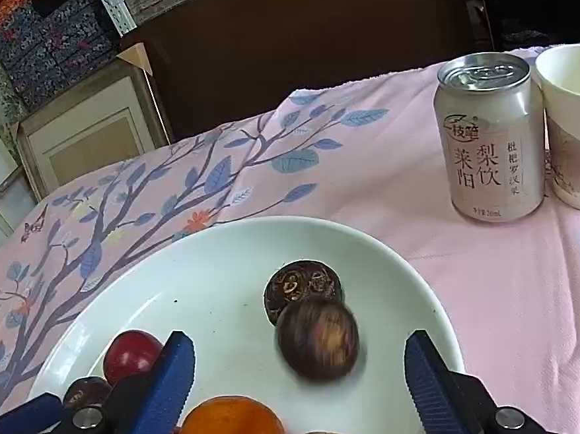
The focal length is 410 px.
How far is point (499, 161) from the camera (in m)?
0.20
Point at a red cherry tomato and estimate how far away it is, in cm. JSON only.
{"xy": [135, 351], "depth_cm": 20.7}
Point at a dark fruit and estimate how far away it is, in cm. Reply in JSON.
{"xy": [318, 343], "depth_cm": 18.7}
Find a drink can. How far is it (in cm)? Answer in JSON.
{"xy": [487, 99], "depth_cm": 18.4}
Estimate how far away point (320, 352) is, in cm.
18.5
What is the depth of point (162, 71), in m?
1.02
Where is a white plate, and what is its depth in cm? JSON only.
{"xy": [201, 286], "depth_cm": 27.1}
